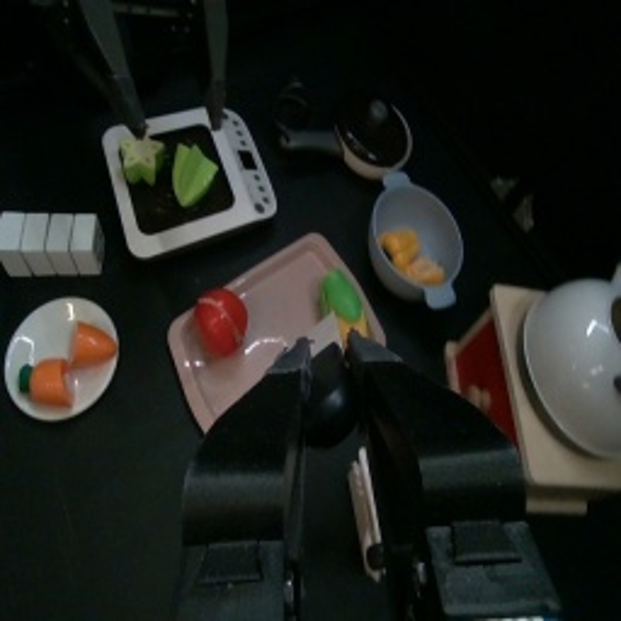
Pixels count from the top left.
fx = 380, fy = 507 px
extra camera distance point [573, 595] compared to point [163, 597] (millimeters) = 80
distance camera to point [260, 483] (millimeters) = 73
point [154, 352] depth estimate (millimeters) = 379
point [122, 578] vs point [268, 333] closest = point [122, 578]
